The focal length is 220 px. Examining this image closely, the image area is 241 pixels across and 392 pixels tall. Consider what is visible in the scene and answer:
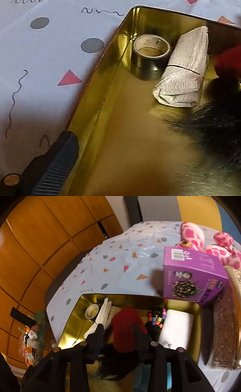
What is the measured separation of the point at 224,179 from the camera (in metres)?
0.183

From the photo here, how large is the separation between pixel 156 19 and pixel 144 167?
176 mm

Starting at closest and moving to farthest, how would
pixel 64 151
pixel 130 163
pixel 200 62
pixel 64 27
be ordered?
pixel 64 151
pixel 130 163
pixel 200 62
pixel 64 27

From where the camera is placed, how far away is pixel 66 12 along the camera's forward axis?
0.335 meters

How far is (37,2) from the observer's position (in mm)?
355

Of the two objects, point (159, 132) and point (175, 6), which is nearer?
point (159, 132)

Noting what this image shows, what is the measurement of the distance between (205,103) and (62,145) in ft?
0.567

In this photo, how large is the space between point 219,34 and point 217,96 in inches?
3.26

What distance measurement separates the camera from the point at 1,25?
1.029 feet

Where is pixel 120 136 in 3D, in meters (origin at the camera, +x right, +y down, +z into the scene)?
(-0.001, 0.036, 0.212)

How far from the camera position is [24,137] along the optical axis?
209 millimetres

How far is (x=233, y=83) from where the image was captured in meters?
0.227

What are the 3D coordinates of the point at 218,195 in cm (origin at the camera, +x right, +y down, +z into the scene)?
(8.3, 9.1, 17.4)

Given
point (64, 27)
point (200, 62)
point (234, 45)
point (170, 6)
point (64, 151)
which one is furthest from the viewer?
point (170, 6)

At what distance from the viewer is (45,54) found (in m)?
0.276

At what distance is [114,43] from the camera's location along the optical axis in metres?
0.225

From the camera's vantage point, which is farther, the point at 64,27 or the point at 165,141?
the point at 64,27

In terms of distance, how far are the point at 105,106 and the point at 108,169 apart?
0.068 meters

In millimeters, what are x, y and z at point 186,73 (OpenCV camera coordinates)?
(69, -25, 223)

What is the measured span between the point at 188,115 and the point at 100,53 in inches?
5.28

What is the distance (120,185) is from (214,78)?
0.160m

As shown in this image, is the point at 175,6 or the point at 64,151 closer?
the point at 64,151

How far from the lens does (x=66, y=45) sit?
0.944ft
